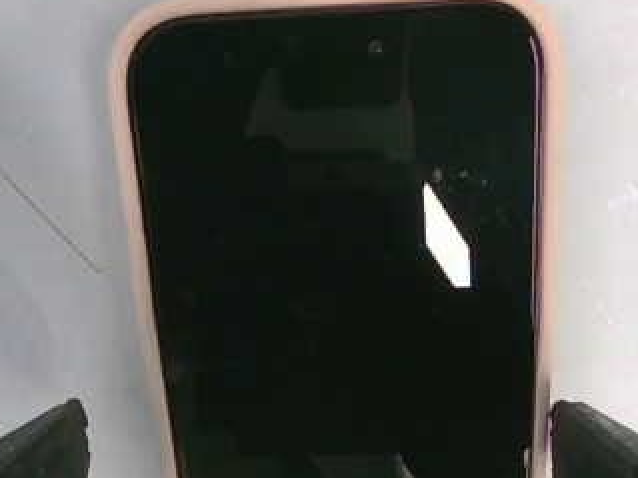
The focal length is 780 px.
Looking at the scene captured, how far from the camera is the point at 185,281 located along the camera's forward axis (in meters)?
0.140

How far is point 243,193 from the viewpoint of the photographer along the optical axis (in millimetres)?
137

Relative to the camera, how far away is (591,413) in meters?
0.133

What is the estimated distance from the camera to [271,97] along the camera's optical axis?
134mm

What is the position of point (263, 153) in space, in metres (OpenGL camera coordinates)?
(-0.009, 0.014, -0.136)

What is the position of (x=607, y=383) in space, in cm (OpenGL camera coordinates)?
(5.9, -2.9, -15.6)

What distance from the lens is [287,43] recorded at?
0.434 ft

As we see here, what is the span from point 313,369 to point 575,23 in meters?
0.077

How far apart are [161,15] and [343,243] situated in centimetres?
4.8

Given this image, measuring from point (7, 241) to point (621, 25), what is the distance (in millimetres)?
117

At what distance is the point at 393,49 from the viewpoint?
133 mm

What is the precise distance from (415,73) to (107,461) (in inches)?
3.81

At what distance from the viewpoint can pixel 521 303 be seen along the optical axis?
0.465 ft

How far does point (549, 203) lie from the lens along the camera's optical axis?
0.460 feet

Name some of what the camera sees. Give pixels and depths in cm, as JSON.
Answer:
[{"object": "phone", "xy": [335, 343], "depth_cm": 14.3}]
